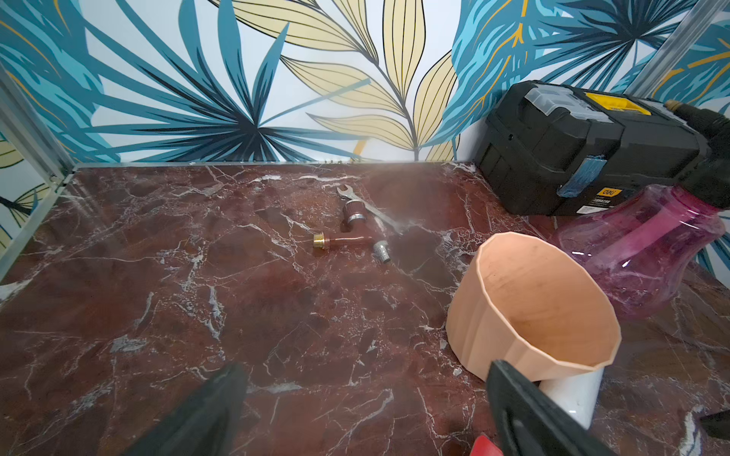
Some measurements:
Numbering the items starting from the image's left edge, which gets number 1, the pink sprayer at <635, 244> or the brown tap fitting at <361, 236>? the brown tap fitting
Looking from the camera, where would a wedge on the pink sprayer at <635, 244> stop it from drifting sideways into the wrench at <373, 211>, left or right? left
